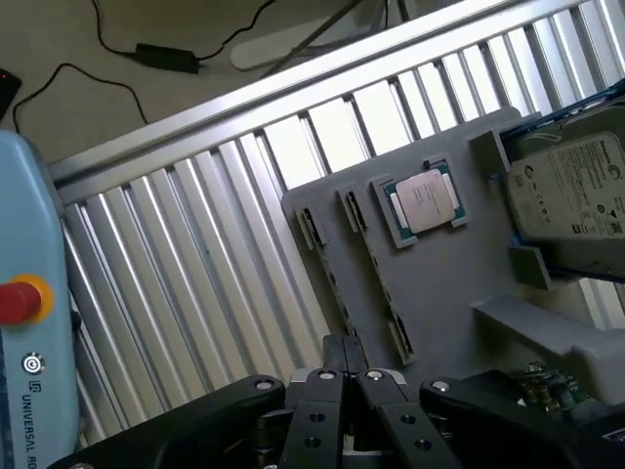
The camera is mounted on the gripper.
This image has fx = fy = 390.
Range to the gray tray seen at (x=440, y=284)? Tell me briefly.
The camera is 0.317 m from the gray tray seen at (x=440, y=284).
How far away does the spot at (x=455, y=267) sit from the point where this was shot? Tell me briefly.
I'd estimate 0.317 m.
does the camera sit more than 0.8 m from the spot at (x=238, y=103)
Answer yes or no.
no
What's the straight distance from the gray tray seen at (x=440, y=284) over to the spot at (x=520, y=70)? Tell me briefly.
0.191 m
